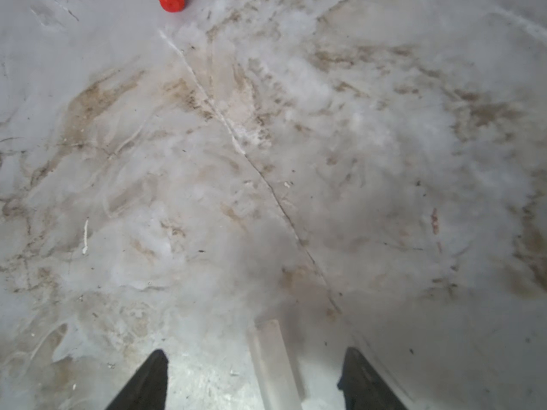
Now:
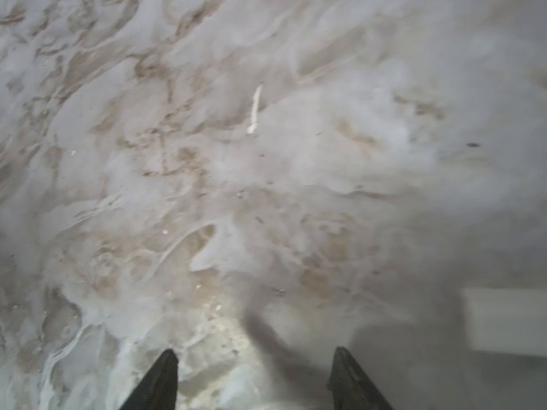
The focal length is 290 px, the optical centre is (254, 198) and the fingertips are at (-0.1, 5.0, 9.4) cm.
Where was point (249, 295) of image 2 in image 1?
[93, 372]
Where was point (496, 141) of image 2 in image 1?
[211, 248]
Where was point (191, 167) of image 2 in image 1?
[47, 282]
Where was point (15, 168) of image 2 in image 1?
out of view
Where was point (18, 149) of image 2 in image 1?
out of view
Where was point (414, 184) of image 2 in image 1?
[177, 278]
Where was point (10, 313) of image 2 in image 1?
out of view
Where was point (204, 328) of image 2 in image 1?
[66, 405]
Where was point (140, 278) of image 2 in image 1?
[16, 376]
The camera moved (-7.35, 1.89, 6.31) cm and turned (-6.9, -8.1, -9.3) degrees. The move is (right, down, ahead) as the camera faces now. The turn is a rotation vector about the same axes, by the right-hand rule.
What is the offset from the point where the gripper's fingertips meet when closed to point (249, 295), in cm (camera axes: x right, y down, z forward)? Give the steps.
In image 1: (93, 372)
Lens distortion: small
With the camera's turn undone = (93, 372) rotated by (6.9, 8.1, 9.3) degrees = (130, 297)
Disparity in x = 130 - 249 = -119 px
Pixels from centre = 130 - 254 = -124 px
Depth = (focal length × move right - pixels from centre × move ahead) / disparity = (290 × (-7.35) - (-124) × 6.31) / (-119) = (-2131.5 - (-782.44)) / (-119) = -1349.06 / (-119) = 11.3 cm
Right of the camera ≈ -0.2 cm
Down from the camera ≈ 3.5 cm
Offset = (right, down, depth) - fingertips = (-0.2, 3.5, 11.3) - (-0.1, 5.0, 9.4) = (-0.1, -1.5, 1.9) cm
Is that point where the fingertips would close? no
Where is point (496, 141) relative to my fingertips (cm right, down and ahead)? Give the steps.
In image 1: (211, 248)
Lens distortion: small
With the camera's turn undone = (211, 248) rotated by (6.9, 8.1, 9.3) degrees = (248, 208)
Disparity in x = 248 - 496 = -248 px
Pixels from centre = 248 - 254 = -6 px
Depth = (focal length × move right - pixels from centre × move ahead) / disparity = (290 × (-7.35) - (-6) × 6.31) / (-248) = (-2131.5 - (-37.86)) / (-248) = -2093.64 / (-248) = 8.4 cm
Right of the camera = (x - centre x) × depth / focal length = (496 - 254) × 8.4 / 290 = 7.0 cm
Down from the camera = (y - centre y) × depth / focal length = (141 - 198) × 8.4 / 290 = -1.7 cm
Offset = (right, down, depth) - fingertips = (7.0, -1.7, 8.4) - (-0.1, 5.0, 9.4) = (7.1, -6.7, -1.0) cm
Is that point where the fingertips would close? no
